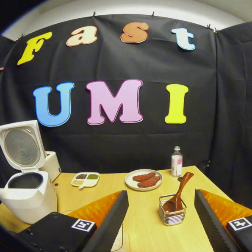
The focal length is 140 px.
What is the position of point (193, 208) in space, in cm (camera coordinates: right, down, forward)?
(23.9, 37.1, 38.3)

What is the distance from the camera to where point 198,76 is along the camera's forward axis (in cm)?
90.5

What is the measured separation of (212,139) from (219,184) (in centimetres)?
47.3

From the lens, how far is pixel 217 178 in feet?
2.925

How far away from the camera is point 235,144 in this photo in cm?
73.6

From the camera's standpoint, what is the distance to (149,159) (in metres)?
0.919

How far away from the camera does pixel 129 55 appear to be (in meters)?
0.840

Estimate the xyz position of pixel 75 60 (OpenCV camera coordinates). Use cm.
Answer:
(-38.7, -50.8, 80.2)

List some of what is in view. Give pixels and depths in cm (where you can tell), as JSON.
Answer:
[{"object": "wire chopstick holder", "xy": [172, 211]}, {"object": "wooden spoon", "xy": [178, 194], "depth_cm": 37.8}, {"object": "small bottle", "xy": [177, 161], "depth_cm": 67.5}]

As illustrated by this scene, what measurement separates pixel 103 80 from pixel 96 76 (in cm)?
5.4

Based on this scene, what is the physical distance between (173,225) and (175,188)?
0.871 feet

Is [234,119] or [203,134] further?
[203,134]

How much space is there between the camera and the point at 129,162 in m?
0.912

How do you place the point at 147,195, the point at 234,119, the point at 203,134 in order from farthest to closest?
the point at 203,134 > the point at 234,119 > the point at 147,195

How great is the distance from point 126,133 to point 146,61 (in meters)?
0.594

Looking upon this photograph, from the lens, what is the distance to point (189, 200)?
44.2cm

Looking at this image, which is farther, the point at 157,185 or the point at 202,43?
the point at 202,43

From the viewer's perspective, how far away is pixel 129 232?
1.072ft
